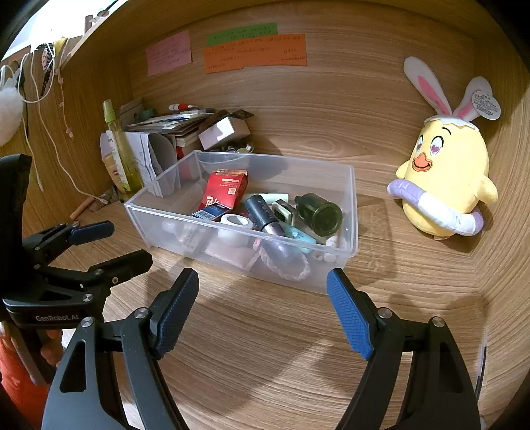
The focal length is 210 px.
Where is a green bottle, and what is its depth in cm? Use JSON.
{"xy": [323, 215], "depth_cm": 22.1}
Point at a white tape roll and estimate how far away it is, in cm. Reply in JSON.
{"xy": [231, 237], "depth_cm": 17.8}
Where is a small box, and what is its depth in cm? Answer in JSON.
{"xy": [231, 129], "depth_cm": 32.7}
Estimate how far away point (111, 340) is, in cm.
5.3
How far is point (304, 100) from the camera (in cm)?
31.5
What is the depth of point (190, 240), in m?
0.211
